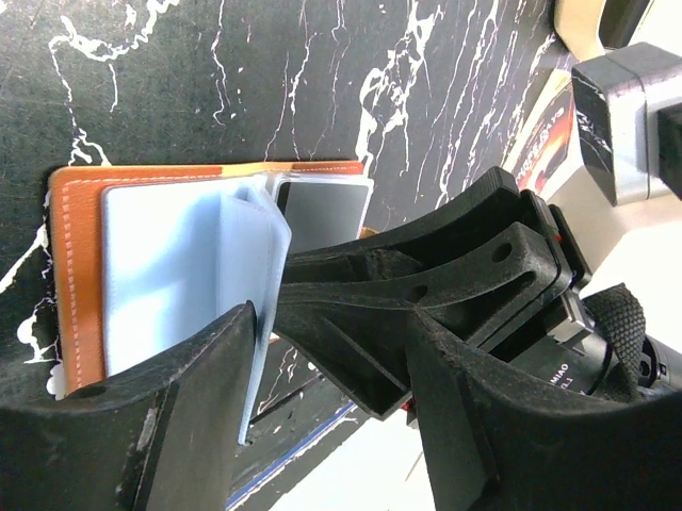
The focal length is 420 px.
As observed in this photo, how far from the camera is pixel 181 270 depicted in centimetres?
16.1

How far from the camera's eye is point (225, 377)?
10.7cm

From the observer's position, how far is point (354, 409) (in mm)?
406

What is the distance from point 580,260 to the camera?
139 mm

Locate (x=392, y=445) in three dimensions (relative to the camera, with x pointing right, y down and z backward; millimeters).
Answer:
(89, 280, -622)

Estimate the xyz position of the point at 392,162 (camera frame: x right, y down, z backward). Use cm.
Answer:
(3.9, -6.3, -27.3)

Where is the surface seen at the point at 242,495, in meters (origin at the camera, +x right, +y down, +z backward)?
(-0.065, 0.171, -0.298)

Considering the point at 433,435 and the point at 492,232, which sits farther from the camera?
the point at 492,232

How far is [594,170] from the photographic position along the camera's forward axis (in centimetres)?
15.3

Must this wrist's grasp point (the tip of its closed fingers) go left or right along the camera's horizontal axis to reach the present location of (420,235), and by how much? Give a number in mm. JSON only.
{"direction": "right", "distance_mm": 38}

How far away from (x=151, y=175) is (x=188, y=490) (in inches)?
4.01

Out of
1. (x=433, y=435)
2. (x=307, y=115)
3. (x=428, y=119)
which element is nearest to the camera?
(x=433, y=435)

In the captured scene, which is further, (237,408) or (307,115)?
(307,115)

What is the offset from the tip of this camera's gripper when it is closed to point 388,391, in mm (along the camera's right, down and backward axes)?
(25, 38, -29)

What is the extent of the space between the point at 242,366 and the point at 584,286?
11.3 centimetres

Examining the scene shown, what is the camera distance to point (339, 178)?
22.1 centimetres

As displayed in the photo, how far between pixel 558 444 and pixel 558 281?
0.297ft

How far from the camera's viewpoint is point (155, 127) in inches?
5.43

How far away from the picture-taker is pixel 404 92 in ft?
0.816

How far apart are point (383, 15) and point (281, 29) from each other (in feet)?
0.228

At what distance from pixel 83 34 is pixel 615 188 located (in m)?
0.165

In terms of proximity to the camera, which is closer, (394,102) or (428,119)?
(394,102)

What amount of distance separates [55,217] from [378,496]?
2.400 feet

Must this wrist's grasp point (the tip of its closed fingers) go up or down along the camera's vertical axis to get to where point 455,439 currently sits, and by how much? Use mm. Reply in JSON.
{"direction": "down", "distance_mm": 17}

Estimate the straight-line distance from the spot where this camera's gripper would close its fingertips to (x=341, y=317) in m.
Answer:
0.023

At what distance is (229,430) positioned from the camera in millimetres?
112

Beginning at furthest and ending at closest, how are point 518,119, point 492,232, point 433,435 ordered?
point 518,119, point 492,232, point 433,435
